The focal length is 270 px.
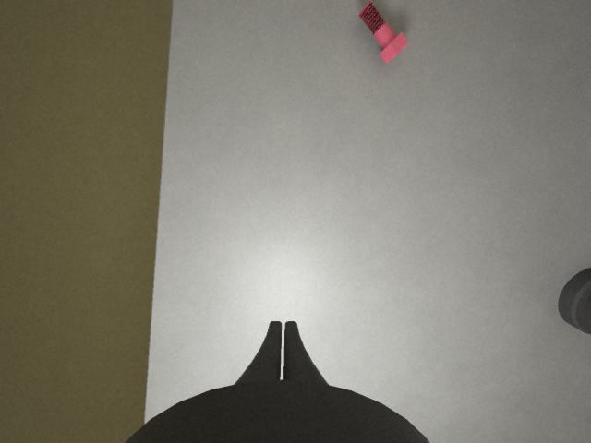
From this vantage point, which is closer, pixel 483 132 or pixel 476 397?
pixel 483 132

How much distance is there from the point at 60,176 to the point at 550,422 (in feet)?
4.813

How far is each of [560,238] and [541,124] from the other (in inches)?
5.76

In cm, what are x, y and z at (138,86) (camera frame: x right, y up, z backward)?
(-54.5, 47.1, -94.7)

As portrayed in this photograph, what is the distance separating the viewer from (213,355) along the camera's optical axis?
1.172 ft

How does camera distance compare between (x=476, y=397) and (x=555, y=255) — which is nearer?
(x=555, y=255)

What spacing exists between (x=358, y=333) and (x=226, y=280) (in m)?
0.187

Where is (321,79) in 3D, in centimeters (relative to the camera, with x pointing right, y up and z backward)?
(2.8, 14.9, -28.5)

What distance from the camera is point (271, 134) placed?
29.5cm

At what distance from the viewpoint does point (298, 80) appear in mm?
284

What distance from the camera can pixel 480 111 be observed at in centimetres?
30.0

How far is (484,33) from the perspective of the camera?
28.2 centimetres

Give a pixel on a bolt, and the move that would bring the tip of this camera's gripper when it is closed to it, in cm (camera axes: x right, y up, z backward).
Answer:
(382, 32), offset (8.8, 22.5, -15.6)

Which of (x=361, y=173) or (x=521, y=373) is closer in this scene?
(x=361, y=173)

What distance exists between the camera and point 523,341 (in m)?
0.375

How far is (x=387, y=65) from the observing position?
285mm

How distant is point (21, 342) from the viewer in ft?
3.793

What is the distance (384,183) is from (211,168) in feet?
0.645
